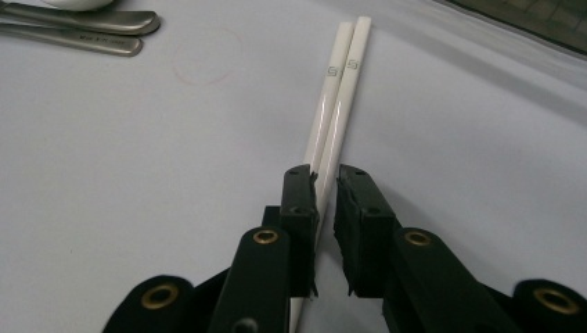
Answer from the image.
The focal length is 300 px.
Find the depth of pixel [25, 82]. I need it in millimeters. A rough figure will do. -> 171 millimetres
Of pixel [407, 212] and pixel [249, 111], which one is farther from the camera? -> Pixel [249, 111]
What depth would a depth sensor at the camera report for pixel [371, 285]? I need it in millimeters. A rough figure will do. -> 74 millimetres
